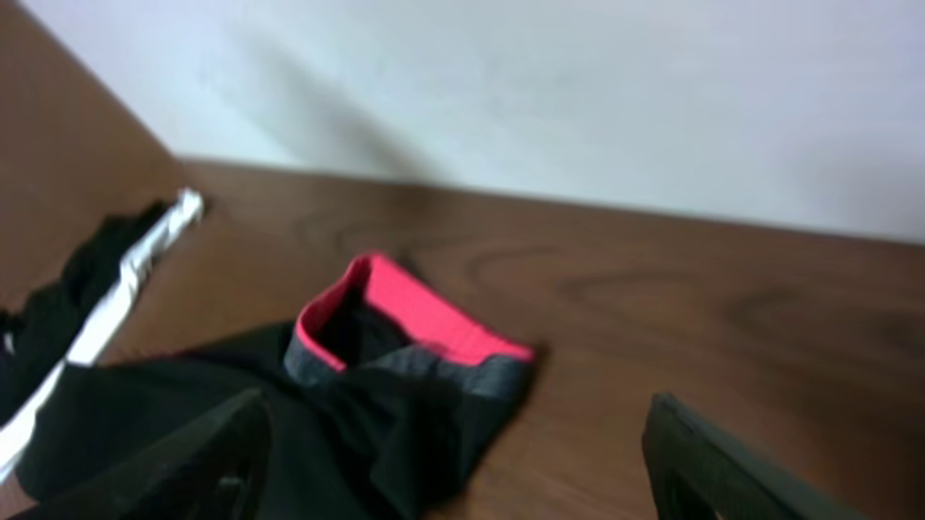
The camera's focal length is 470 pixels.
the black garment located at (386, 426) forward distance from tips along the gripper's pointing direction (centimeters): 20.1
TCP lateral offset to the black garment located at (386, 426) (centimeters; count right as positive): -5.6
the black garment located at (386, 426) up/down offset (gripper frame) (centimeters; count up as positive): -19.7
